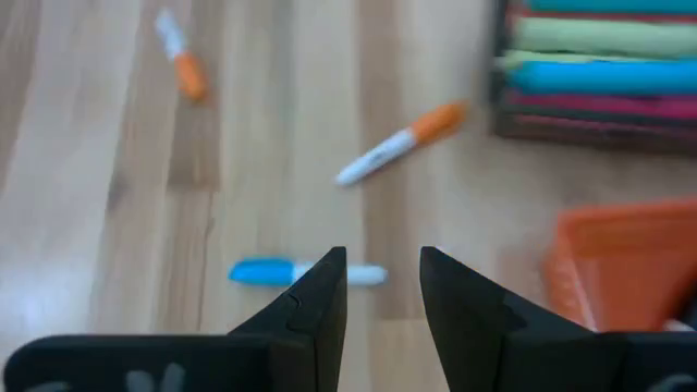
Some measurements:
From where the picture was taken, the blue marker at (261, 271) is about 0.196 metres away.
The depth of the surface at (69, 216) is 0.238 metres.
The depth of the surface at (587, 26) is 0.188 metres.
